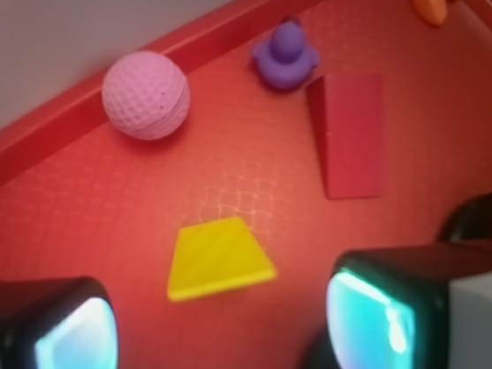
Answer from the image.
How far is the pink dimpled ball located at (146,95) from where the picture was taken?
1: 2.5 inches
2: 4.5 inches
2
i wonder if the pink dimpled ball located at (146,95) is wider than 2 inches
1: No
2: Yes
1
